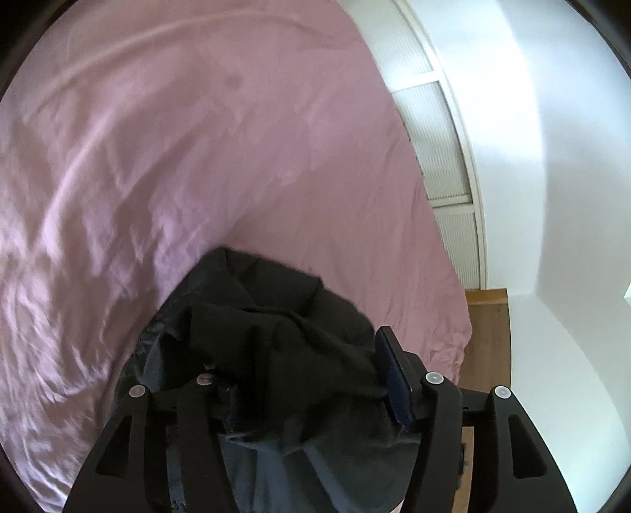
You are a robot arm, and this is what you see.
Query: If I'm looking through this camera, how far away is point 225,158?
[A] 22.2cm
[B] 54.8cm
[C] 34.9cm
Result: A
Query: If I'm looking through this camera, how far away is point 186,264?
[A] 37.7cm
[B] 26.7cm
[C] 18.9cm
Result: C
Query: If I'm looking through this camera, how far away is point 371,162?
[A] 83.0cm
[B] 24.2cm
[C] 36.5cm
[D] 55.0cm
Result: D
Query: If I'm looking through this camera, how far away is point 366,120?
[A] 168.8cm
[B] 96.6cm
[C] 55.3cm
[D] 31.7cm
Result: C
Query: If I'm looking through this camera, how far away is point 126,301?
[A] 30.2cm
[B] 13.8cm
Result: B
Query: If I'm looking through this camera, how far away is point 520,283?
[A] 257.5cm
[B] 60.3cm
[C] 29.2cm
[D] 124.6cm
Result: D
